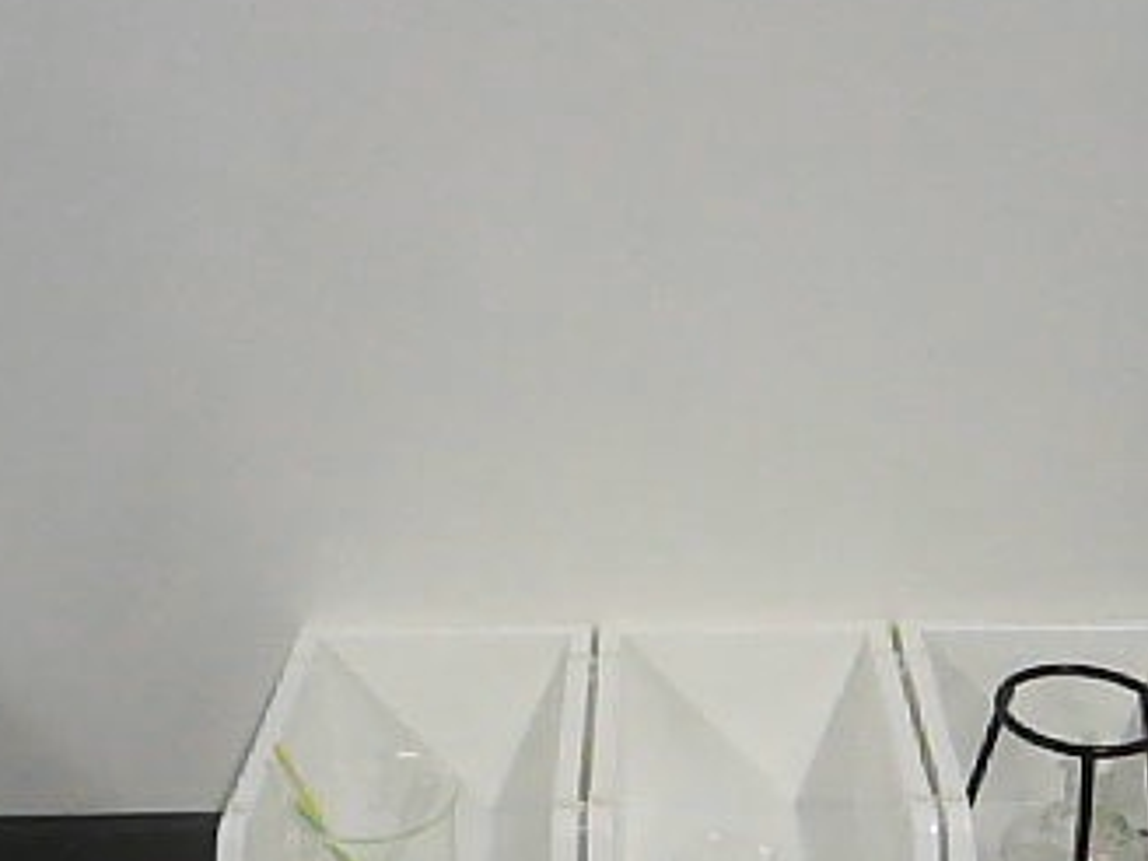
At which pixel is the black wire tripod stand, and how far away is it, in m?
(1002, 719), 0.918 m
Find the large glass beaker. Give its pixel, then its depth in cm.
(365, 831), 92.8 cm
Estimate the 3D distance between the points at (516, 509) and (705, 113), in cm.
22.1
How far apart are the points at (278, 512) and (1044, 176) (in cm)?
41.6
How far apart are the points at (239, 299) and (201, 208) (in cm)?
4.6
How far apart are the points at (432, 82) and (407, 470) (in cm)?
19.2
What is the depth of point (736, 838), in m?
0.931
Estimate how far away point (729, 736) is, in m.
0.928
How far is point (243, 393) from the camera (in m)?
0.854
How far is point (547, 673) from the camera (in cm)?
91.0
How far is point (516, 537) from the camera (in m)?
0.893
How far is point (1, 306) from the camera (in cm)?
83.9
